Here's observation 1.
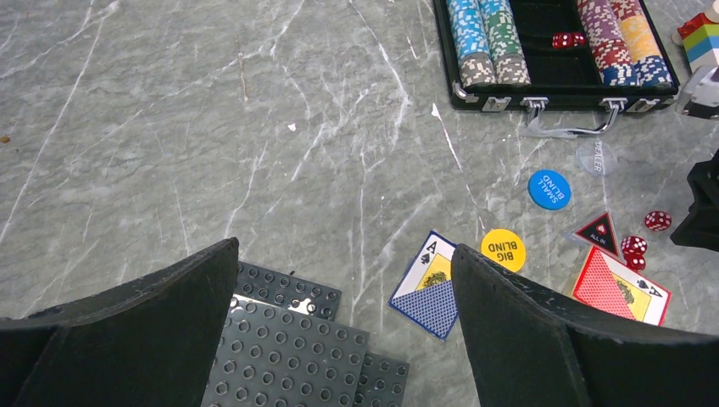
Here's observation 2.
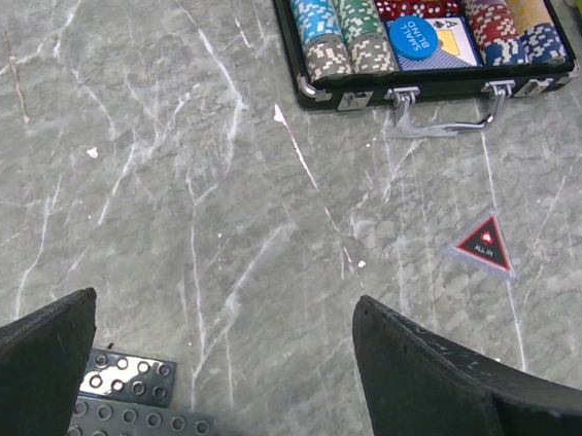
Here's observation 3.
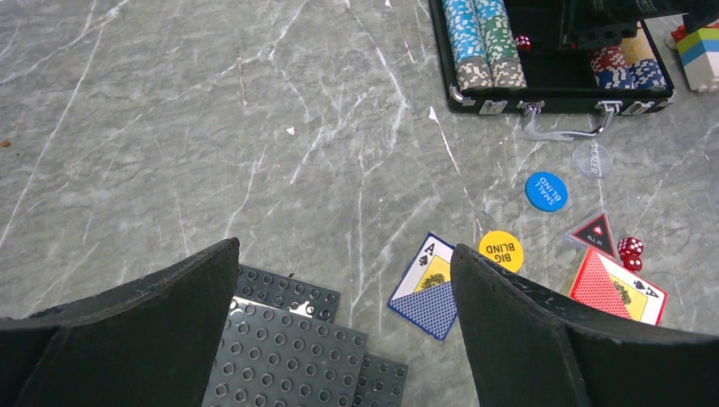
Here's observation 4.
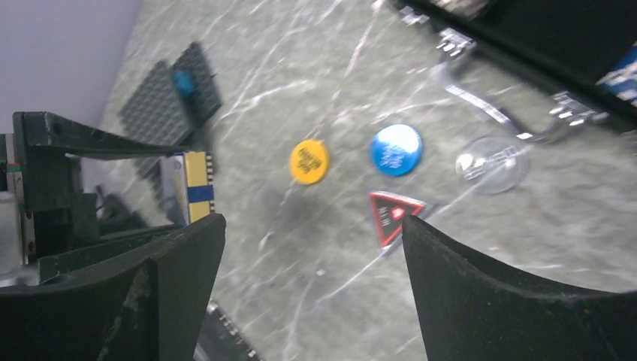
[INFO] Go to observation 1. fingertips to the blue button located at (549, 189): 36.3 cm
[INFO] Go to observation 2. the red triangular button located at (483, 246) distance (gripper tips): 35.4 cm
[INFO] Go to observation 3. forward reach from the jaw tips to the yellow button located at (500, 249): 13.7 cm
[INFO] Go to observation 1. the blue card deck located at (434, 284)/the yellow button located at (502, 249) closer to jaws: the blue card deck
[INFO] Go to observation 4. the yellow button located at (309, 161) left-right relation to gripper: left
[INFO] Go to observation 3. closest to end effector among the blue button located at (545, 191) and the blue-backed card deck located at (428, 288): the blue-backed card deck
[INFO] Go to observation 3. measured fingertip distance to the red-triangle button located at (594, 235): 38.0 cm
